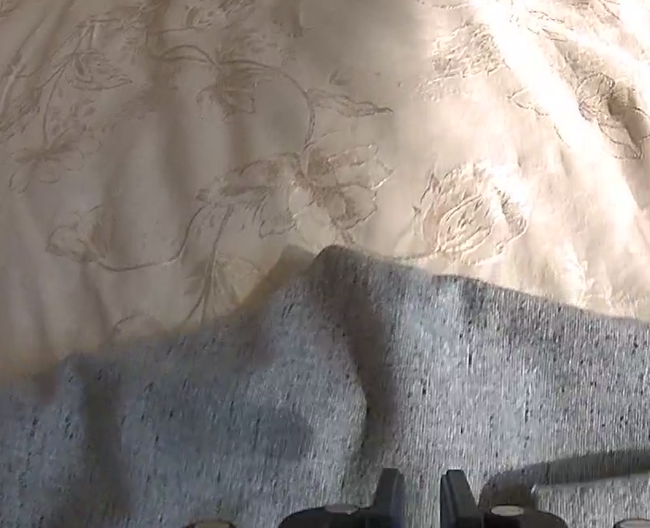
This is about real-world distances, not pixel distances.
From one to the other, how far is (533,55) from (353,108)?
114 mm

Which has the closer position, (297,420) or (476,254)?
(297,420)

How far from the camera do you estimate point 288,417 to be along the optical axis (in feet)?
0.69

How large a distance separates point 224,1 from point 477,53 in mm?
200

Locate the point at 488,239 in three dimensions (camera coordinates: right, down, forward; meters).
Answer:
(0.072, -0.012, 0.257)

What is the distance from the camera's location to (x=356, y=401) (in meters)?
0.21

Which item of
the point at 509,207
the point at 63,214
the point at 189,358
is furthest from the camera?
the point at 63,214

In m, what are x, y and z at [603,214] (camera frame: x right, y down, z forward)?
(0.128, -0.026, 0.256)

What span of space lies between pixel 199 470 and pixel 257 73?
0.24 metres

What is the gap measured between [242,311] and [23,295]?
130 mm

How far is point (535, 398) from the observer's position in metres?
0.20

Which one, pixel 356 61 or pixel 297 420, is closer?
pixel 297 420

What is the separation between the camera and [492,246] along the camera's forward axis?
25.5cm

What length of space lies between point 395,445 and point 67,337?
0.17 m

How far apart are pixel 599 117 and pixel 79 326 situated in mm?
286

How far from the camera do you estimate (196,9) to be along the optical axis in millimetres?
416

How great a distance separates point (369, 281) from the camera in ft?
0.74

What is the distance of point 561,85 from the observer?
0.31 metres

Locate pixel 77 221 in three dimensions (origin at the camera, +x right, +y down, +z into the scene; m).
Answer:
(-0.137, -0.026, 0.310)

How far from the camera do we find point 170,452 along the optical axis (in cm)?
20.6

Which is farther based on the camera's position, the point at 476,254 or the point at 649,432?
the point at 476,254

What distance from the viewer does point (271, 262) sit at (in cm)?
26.9

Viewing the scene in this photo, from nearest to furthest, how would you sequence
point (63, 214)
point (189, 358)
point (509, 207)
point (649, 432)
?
point (649, 432)
point (189, 358)
point (509, 207)
point (63, 214)
